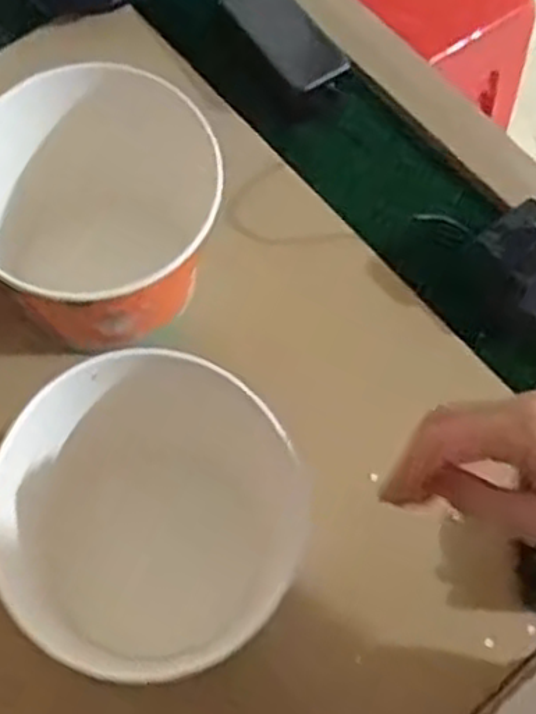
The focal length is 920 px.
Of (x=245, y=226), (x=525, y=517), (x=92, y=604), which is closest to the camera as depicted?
(x=525, y=517)

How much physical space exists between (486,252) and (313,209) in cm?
13.3

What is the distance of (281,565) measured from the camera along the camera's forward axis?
551 millimetres

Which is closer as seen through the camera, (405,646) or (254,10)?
(405,646)

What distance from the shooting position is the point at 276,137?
0.714m

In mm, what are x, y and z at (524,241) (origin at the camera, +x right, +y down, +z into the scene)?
(184, -84, 667)

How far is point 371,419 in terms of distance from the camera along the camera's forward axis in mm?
647

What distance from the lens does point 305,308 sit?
675mm

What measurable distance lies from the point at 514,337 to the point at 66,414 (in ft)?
1.072

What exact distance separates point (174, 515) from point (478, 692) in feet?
0.697

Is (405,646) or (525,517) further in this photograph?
(405,646)

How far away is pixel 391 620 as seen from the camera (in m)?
0.602

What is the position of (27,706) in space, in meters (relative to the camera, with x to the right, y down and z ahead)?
(-0.151, 0.216, 0.596)

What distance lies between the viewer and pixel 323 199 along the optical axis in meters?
0.708

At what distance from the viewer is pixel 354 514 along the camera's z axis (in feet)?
2.042

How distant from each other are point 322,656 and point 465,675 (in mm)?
87

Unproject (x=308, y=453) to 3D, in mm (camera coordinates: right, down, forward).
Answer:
(27, 64, 639)

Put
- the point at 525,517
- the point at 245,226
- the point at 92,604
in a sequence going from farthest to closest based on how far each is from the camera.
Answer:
the point at 245,226 → the point at 92,604 → the point at 525,517

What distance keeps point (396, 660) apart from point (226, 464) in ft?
0.518

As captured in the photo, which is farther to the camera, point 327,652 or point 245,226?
point 245,226

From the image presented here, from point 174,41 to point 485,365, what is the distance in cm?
36.7

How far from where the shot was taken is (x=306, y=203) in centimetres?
70.8

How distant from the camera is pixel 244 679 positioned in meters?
0.608
